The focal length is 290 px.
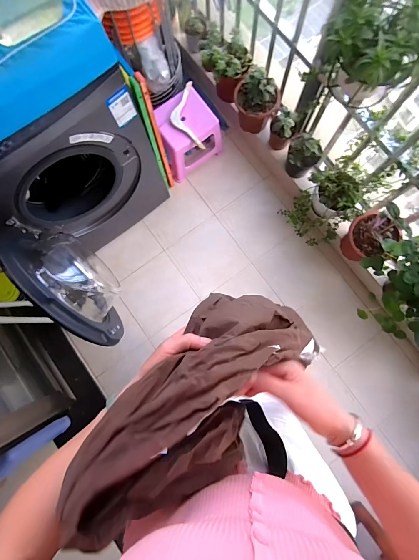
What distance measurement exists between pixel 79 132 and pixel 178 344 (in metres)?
0.683

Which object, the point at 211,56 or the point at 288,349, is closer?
the point at 288,349

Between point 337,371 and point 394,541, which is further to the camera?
point 337,371

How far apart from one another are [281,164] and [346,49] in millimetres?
689

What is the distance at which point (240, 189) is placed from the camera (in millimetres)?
1345

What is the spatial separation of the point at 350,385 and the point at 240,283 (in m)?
0.653

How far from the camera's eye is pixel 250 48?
117.3cm

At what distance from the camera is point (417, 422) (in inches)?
48.17

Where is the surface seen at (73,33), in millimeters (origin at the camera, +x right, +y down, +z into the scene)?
(-281, -508, 592)

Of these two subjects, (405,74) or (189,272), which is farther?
(189,272)

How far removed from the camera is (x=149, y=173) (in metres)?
1.124

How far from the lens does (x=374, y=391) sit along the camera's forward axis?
124.6 centimetres

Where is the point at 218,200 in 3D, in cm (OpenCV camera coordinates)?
(4.3, -38.4, 138.0)

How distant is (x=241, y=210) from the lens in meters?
1.362

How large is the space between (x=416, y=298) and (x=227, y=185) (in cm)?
88.9

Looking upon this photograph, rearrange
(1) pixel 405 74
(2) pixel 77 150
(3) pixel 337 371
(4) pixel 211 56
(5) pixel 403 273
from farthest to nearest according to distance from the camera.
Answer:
1. (3) pixel 337 371
2. (4) pixel 211 56
3. (5) pixel 403 273
4. (2) pixel 77 150
5. (1) pixel 405 74

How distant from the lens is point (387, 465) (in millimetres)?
328

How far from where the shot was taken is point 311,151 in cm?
114.7

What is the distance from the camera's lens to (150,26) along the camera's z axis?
104.1 cm

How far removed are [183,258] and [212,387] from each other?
107.7 centimetres

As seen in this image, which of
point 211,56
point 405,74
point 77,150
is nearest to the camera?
point 405,74

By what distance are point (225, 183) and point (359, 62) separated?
2.613 ft

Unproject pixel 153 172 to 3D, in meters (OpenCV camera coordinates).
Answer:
(-0.224, -0.424, 1.139)
